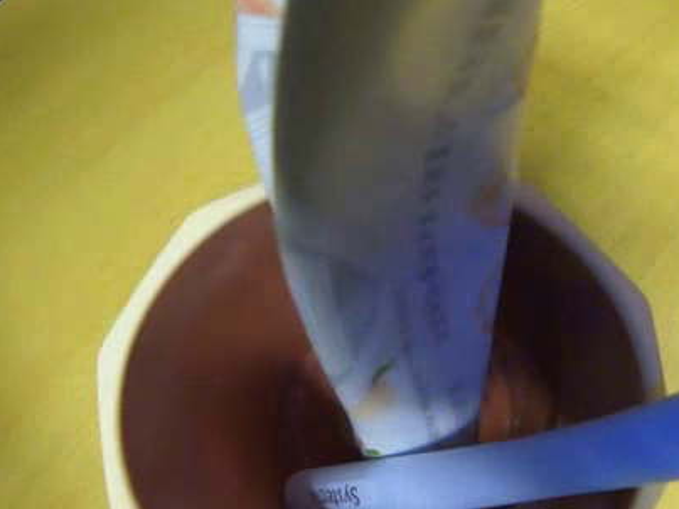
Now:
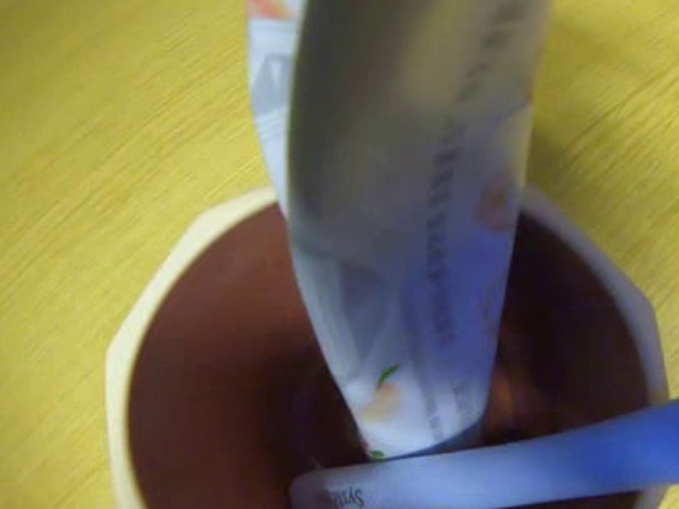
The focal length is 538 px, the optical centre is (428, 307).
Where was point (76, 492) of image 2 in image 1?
[50, 379]
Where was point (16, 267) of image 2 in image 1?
[15, 212]
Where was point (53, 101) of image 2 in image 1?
[47, 89]
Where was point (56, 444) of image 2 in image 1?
[37, 341]
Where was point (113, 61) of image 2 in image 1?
[96, 55]
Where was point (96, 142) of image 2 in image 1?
[83, 114]
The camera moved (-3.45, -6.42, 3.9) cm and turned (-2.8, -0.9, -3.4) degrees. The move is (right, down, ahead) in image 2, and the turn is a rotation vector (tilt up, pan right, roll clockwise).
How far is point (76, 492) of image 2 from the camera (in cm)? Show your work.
Match in image 1: (50, 379)
Lens distortion: too large to triangulate
Depth by eye ≈ 16.5 cm
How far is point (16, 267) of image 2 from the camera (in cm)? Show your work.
Match in image 1: (15, 212)
Lens distortion: too large to triangulate
Depth by eye ≈ 19.5 cm
